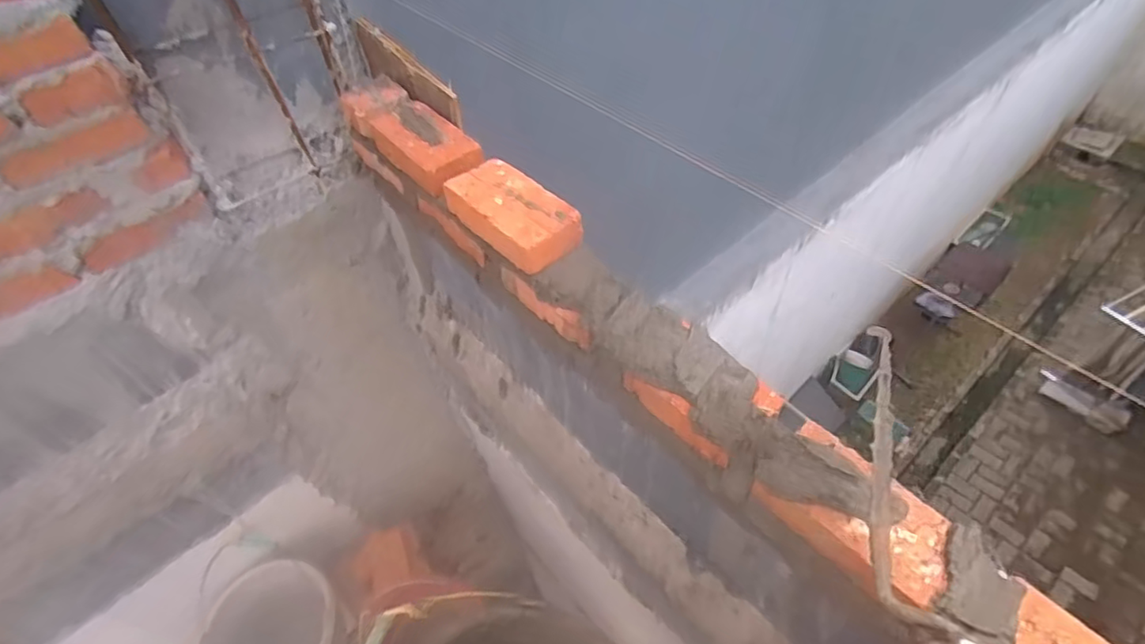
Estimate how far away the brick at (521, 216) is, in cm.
67.7
